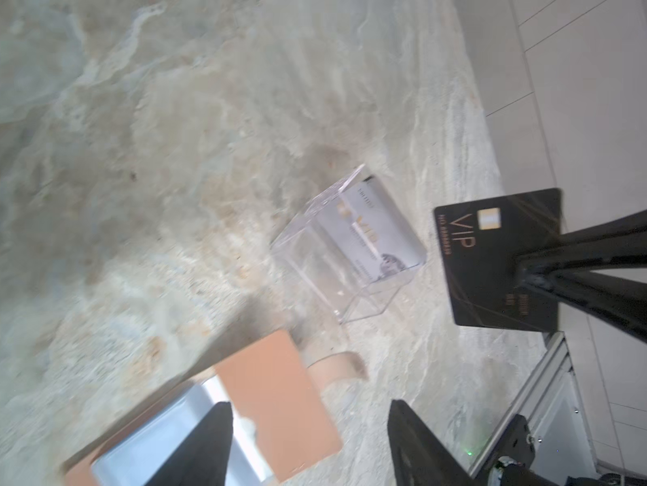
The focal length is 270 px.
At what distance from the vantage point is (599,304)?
14.1 cm

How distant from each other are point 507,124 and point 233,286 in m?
0.545

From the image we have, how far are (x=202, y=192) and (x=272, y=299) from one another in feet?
0.323

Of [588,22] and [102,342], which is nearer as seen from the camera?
[102,342]

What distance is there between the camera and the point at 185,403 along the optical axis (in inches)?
6.87

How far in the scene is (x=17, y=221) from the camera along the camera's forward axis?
0.151 meters

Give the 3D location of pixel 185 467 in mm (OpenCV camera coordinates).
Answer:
(-32, 49, 59)

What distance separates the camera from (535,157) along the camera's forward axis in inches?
19.42

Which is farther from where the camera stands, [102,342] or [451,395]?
[451,395]

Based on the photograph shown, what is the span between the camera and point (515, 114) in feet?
1.618

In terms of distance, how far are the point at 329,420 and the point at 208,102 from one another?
26.2 centimetres

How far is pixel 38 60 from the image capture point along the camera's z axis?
16.5 centimetres

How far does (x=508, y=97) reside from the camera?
0.492 m

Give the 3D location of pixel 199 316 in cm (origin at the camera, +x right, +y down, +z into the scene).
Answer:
(-9.3, 5.2, 19.7)

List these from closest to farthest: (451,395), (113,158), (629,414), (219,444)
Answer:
(219,444), (113,158), (451,395), (629,414)

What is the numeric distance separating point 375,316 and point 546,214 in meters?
0.179

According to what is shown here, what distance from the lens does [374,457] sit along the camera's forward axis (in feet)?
0.890

